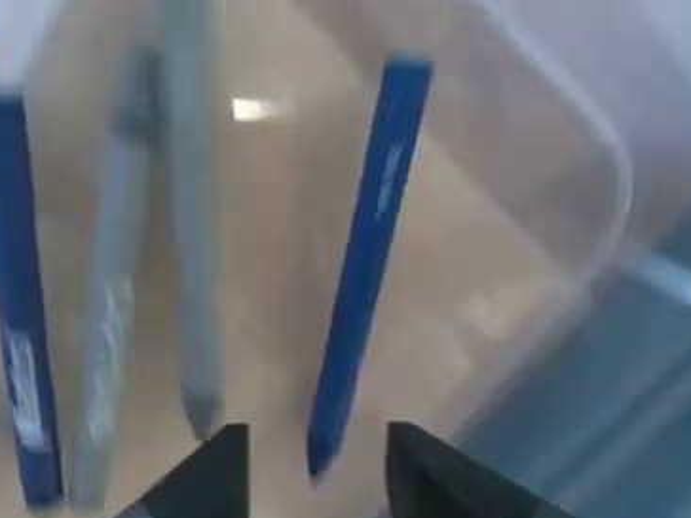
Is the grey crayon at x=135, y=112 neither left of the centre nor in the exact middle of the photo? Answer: no
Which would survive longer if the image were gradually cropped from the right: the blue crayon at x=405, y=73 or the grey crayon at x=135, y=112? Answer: the grey crayon
